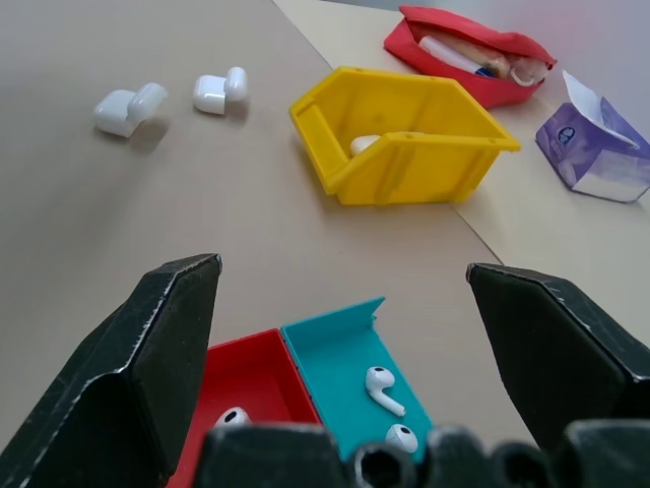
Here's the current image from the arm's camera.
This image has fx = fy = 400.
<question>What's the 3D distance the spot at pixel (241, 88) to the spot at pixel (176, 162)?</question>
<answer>10.3 centimetres.</answer>
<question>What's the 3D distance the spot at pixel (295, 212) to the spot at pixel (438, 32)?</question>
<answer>43.8 centimetres.</answer>
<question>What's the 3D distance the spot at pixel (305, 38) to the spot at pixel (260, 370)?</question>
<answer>52.3 centimetres.</answer>
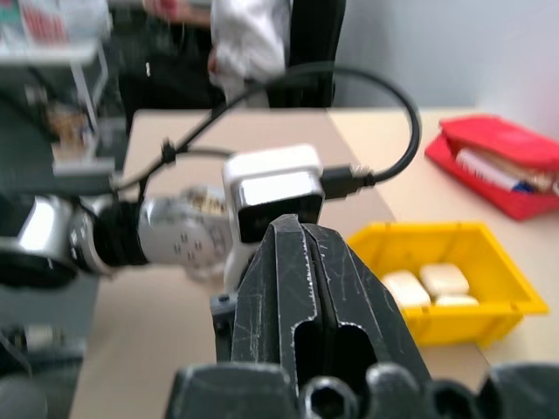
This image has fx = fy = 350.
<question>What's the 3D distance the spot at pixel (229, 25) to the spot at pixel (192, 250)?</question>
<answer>87.4 centimetres.</answer>
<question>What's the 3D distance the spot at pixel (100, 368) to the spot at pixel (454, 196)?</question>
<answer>52.7 centimetres.</answer>
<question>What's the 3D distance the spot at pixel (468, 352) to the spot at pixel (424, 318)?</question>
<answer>10.6 centimetres.</answer>
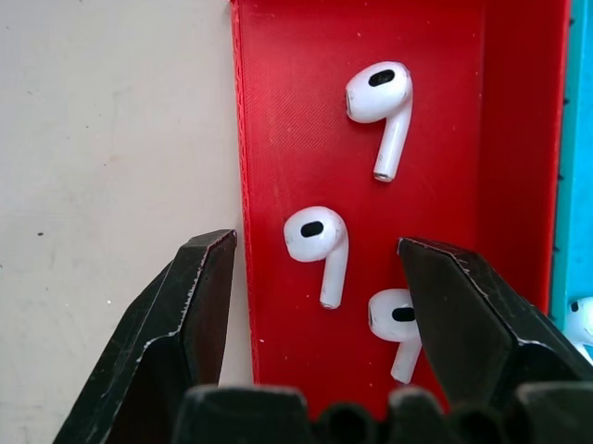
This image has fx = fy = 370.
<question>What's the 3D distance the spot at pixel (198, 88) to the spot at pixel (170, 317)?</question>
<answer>7.0 centimetres.</answer>
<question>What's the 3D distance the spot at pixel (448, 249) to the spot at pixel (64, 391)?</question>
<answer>12.6 centimetres.</answer>
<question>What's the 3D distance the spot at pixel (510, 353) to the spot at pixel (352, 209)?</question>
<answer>5.6 centimetres.</answer>
